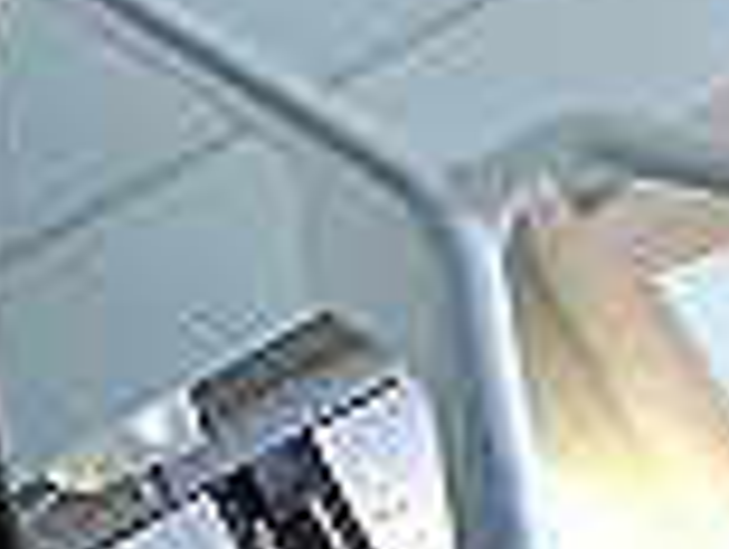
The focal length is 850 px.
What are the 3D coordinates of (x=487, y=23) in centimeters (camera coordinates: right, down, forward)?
(5.7, -11.8, 40.0)

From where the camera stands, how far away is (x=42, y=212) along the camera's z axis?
38.6 centimetres

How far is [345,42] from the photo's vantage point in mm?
391

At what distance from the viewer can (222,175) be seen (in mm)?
400

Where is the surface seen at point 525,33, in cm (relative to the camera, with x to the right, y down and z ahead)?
(7.4, -11.3, 40.2)

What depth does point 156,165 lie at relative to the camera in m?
0.390

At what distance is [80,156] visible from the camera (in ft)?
1.280

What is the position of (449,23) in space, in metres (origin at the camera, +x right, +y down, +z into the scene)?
(0.039, -0.118, 0.400)

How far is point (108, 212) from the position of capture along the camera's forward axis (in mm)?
385

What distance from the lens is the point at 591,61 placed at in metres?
0.406

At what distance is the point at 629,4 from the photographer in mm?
410

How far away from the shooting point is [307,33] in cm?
38.8
